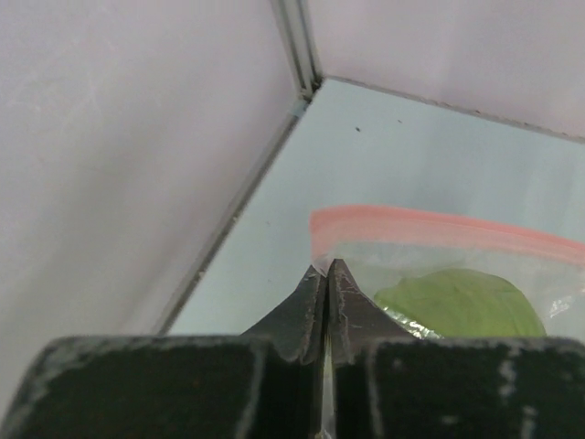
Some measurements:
Input: Looking at this photo, is the surface at x=439, y=86 or the surface at x=39, y=218 farther from where the picture was taken?
Output: the surface at x=439, y=86
Input: Say the depth of the surface at x=573, y=288. Give it in centimeters.
Output: 34.5 cm
Input: Say the depth of the surface at x=40, y=325. Give it in centimeters.
Output: 34.7 cm
Input: Please tell me the depth of the surface at x=47, y=193 as seen from the camera. Give it in centimeters.
Output: 31.4 cm
Input: Work out how far the surface at x=196, y=30 is from the camera's viewpoint. Give it in centimeters.
Output: 38.2 cm
